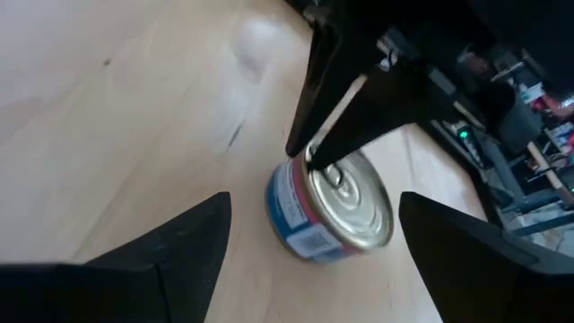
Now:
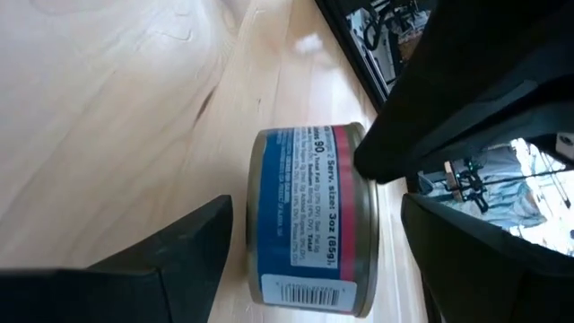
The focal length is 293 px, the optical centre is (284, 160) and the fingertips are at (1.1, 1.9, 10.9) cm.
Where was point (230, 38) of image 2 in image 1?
[253, 87]
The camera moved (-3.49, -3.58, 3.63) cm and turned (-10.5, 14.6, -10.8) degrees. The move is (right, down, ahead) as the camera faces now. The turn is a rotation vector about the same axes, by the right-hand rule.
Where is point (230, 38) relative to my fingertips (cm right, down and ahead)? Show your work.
In image 1: (253, 87)
Lens distortion: small
Corrected for the turn = (253, 87) rotated by (10.5, -14.6, 10.8) degrees = (191, 7)
Shift in x = 191 − 230 = -39 px
Pixels from centre = 191 − 284 = -93 px
Depth = (focal length × move right − pixels from centre × move ahead) ÷ shift = (293 × (-3.49) − (-93) × 3.63) ÷ (-39) = (-1022.57 − (-337.59)) ÷ (-39) = -684.98 ÷ (-39) = 17.6 cm
Right of the camera = (x − centre x) × depth ÷ focal length = (230 − 284) × 17.6 ÷ 293 = -3.2 cm
Down from the camera = (y − centre y) × depth ÷ focal length = (38 − 160) × 17.6 ÷ 293 = -7.3 cm
From the fingertips = (right, down, depth) − fingertips = (-3.2, -7.3, 17.6) − (1.1, 1.9, 10.9) = (-4.3, -9.2, 6.7) cm
Between the fingers? no
